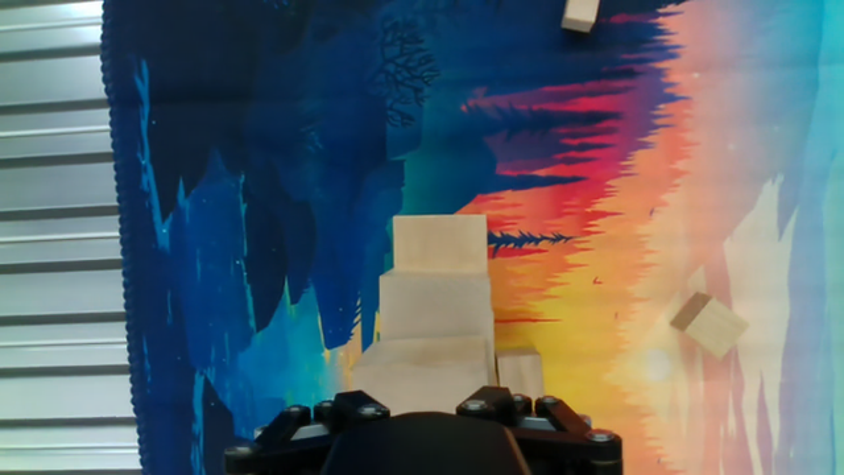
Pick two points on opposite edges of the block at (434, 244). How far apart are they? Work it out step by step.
Real span ≈ 5.8 cm
Edge pixels: (393, 244), (485, 244)
Apparent span = 485 - 393 = 92 px
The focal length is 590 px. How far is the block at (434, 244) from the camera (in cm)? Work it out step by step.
Depth = focal length × real span / apparent span = 590 × 5.8 / 92 = 37.2 cm
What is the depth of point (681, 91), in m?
0.416
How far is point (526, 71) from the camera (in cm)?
42.3
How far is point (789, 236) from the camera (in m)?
0.414
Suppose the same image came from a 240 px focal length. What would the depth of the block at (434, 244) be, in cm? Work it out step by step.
Depth = focal length × real span / apparent span = 240 × 5.8 / 92 = 15.1 cm
